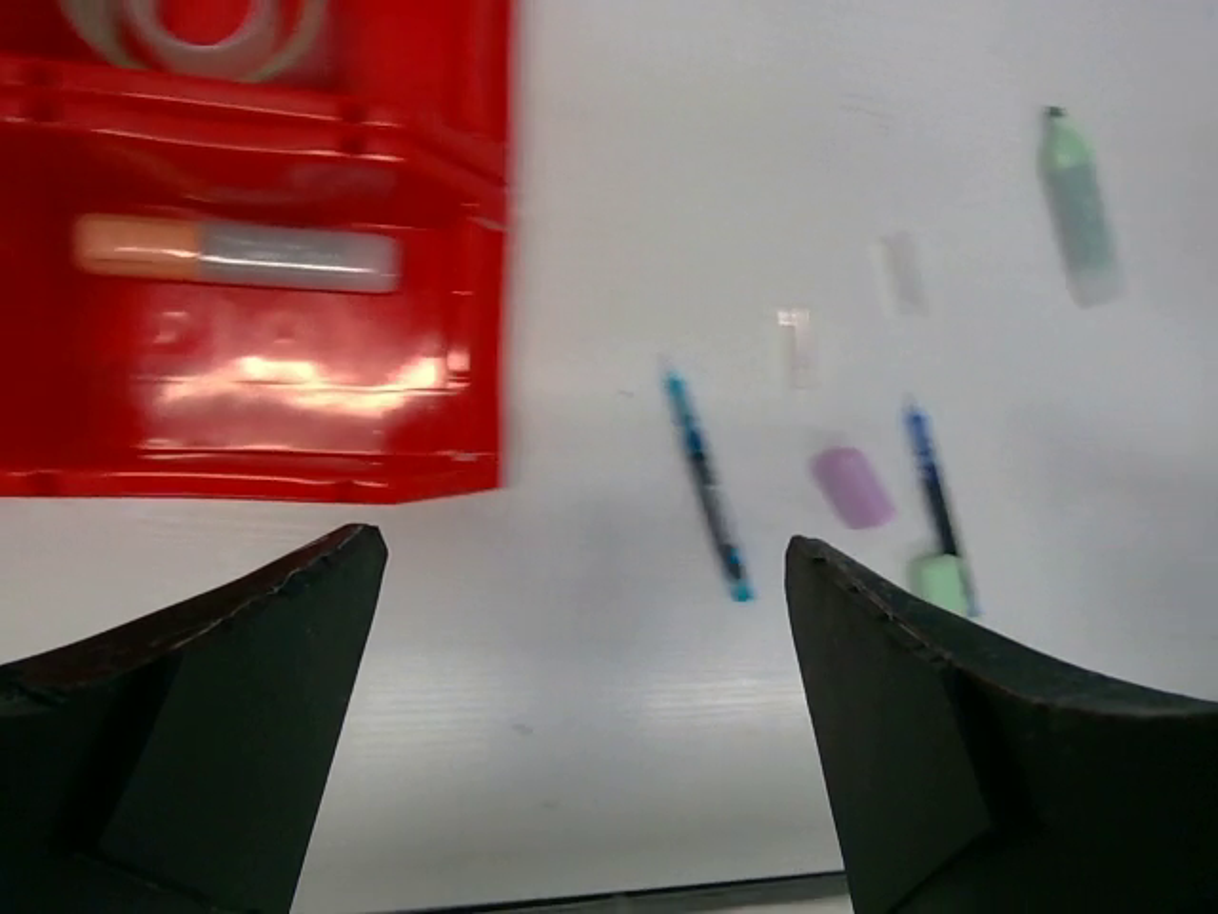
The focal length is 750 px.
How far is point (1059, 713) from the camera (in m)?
0.06
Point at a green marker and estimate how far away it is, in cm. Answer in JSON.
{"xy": [1068, 162], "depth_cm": 37.7}
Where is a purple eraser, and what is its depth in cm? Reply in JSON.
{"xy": [844, 471], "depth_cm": 36.9}
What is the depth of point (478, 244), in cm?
28.4
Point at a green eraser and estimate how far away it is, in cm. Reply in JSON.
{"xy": [937, 576], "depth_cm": 37.3}
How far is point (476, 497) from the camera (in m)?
0.33
